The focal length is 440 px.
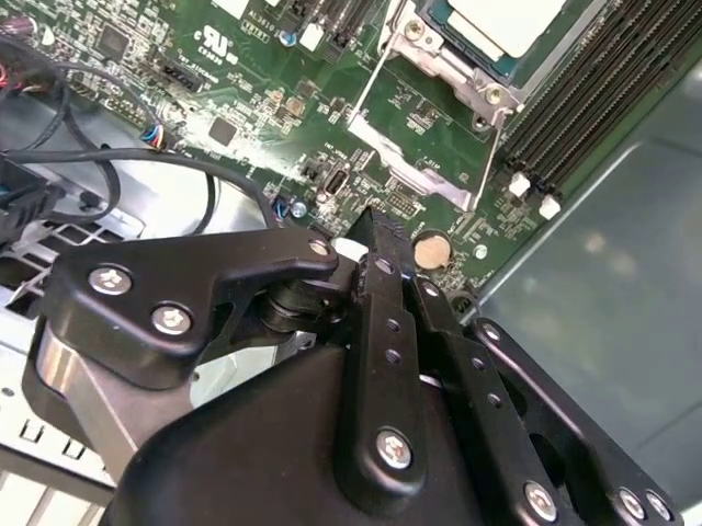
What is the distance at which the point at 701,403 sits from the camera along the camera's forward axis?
0.418 feet

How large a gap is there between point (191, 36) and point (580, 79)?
0.588 feet

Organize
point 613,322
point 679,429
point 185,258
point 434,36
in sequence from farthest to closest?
point 434,36 → point 613,322 → point 679,429 → point 185,258

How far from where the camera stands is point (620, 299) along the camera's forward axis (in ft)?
0.559

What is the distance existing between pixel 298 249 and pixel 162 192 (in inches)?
6.37

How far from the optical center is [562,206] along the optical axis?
9.01 inches

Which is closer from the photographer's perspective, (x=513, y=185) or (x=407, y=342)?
(x=407, y=342)

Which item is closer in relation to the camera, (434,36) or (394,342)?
(394,342)

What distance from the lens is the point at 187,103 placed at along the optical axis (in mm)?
207

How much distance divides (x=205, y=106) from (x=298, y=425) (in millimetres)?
181

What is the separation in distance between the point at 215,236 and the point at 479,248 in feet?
0.573

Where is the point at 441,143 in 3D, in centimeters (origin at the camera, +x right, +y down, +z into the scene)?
(4.6, -5.8, 21.5)

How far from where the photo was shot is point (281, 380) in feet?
0.250

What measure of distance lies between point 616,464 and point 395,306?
58 millimetres

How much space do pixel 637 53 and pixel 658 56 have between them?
10 mm

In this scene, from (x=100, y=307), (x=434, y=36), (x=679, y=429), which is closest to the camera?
(x=100, y=307)

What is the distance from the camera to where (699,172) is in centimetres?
16.9

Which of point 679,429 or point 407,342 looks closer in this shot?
point 407,342

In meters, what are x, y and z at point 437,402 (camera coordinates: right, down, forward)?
(0.018, 0.030, 0.091)

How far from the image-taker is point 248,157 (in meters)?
0.219

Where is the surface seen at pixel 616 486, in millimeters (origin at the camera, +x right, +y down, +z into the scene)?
(53, 45, 85)

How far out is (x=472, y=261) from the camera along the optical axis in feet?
0.805

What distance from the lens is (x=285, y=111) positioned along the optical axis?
0.207 meters
